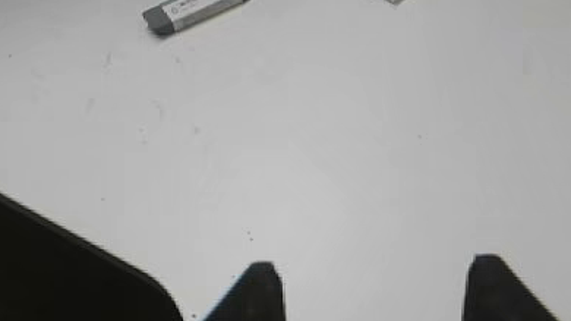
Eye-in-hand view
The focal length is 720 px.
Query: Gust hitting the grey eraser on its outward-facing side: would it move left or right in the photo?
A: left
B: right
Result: B
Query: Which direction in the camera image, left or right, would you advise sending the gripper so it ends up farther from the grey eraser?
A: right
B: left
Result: A
